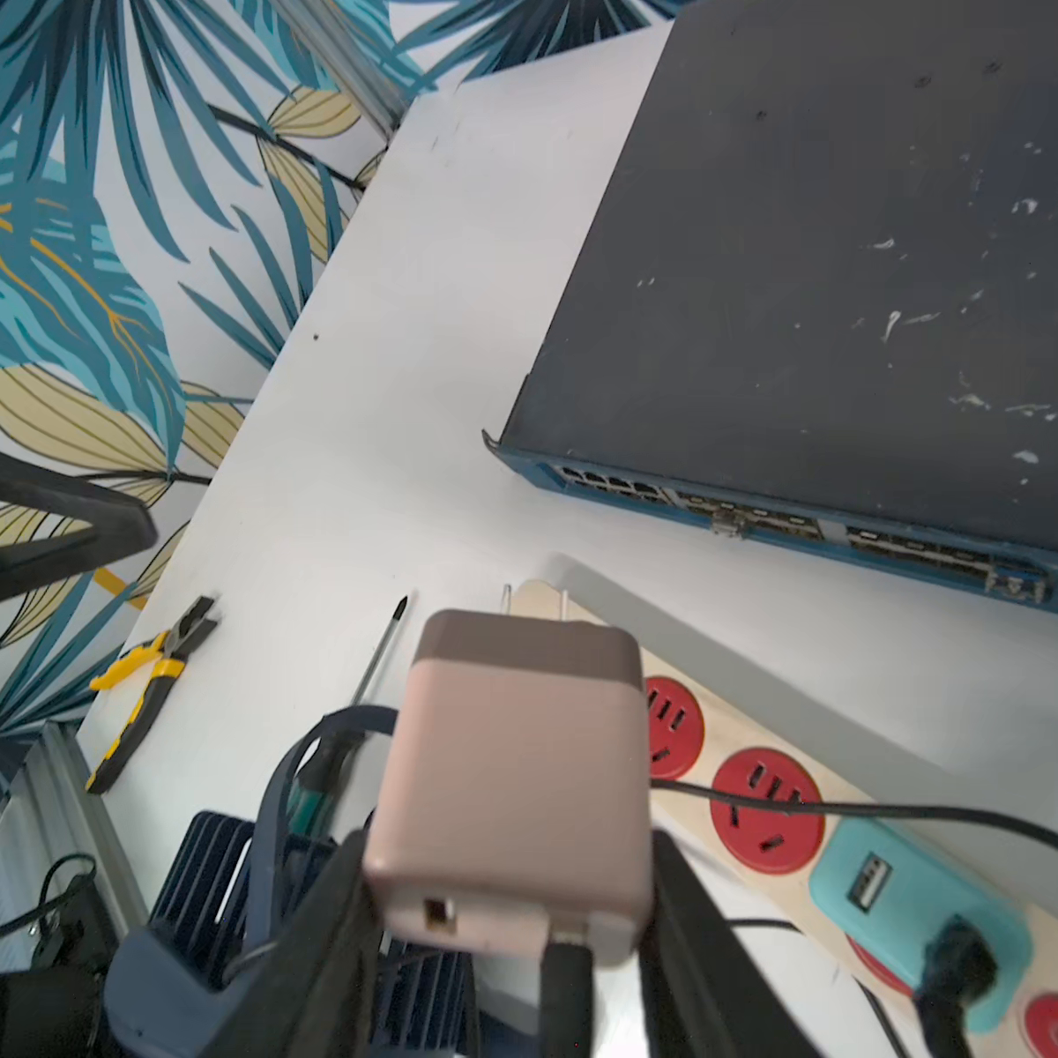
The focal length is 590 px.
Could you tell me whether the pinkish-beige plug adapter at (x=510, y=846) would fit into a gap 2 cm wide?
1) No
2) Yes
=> 1
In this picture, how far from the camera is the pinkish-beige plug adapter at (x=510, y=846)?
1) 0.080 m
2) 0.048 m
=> 1
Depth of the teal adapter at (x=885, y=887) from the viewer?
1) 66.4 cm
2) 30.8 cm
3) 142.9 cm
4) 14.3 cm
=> 4
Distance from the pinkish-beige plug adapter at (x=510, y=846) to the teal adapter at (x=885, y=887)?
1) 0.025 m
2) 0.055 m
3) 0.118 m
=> 3
